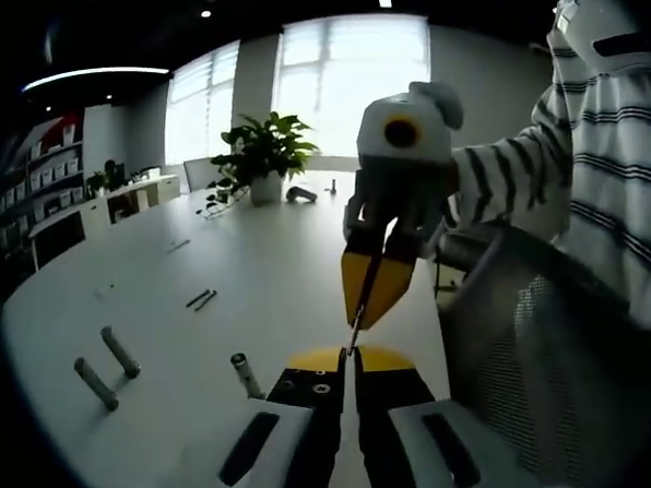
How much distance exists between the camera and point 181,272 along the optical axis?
0.389 metres

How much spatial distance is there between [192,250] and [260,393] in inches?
15.98

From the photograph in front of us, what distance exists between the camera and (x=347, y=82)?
206.8 cm

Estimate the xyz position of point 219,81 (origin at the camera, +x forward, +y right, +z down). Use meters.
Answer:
(2.528, -1.645, -2.387)

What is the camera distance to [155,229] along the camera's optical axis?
60.9cm

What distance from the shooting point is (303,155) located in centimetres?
94.9

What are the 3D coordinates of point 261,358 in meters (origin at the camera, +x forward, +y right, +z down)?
(0.229, -0.074, 0.127)

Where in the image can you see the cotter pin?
(354, 335)

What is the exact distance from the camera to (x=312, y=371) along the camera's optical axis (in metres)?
0.083

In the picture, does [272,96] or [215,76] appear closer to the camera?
[272,96]

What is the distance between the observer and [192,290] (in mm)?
336

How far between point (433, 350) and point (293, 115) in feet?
2.722

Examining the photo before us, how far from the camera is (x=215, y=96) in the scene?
2.638m

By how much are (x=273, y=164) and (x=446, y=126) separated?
2.312 ft

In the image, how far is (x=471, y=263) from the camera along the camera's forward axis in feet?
3.564

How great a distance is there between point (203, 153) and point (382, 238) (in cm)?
374.2

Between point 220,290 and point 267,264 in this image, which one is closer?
point 220,290

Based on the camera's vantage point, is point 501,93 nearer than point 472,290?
No
